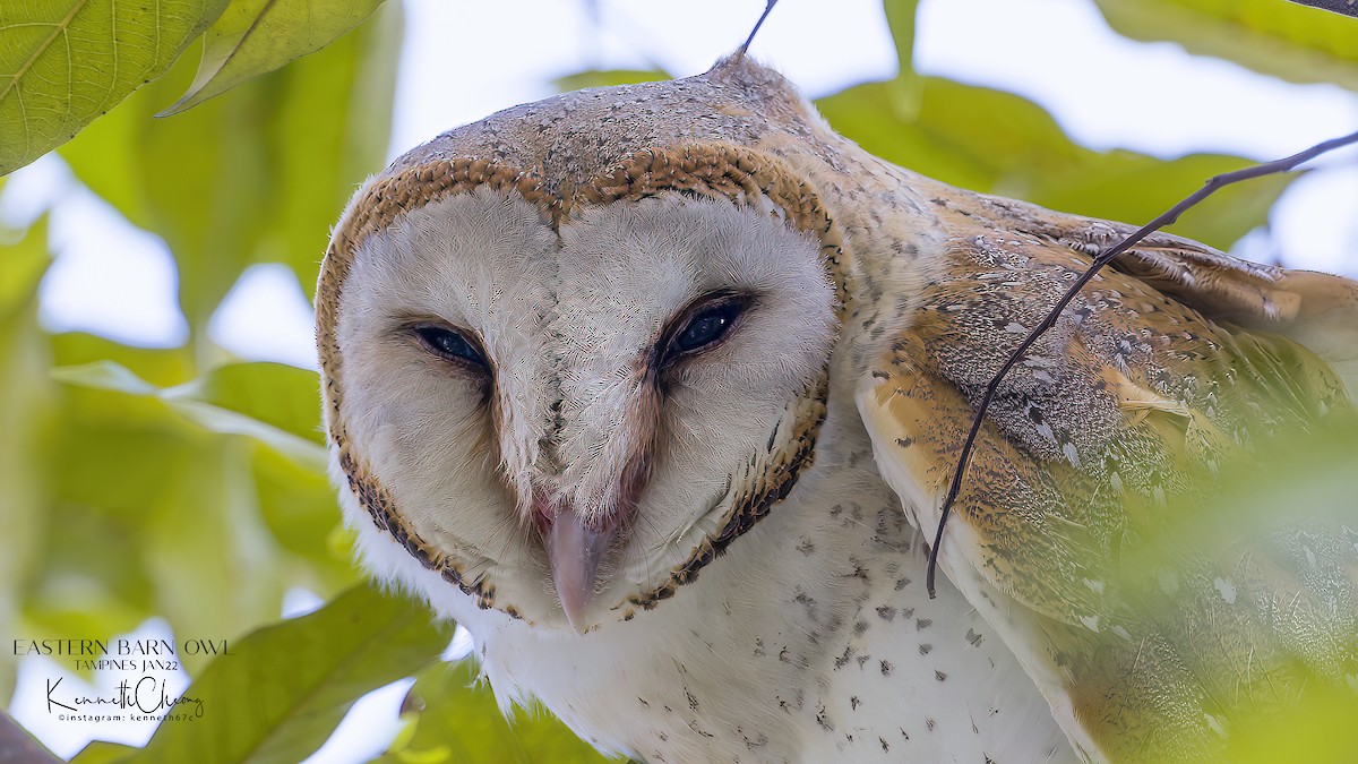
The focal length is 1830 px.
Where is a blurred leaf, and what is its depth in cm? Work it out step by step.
Location: (1045, 160)
Edge pixels: (821, 102), (1264, 216)
Size in pixels = √((1264 - 821)² + (216 - 102)²) = 457 px
Actual size ≈ 9.0 cm
Distance from the camera = focal length · actual size / size in pixels = 1830 · 9.0 / 457 = 36.0 cm
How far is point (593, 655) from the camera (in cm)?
28.8
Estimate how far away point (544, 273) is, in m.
0.251
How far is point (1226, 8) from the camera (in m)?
0.351
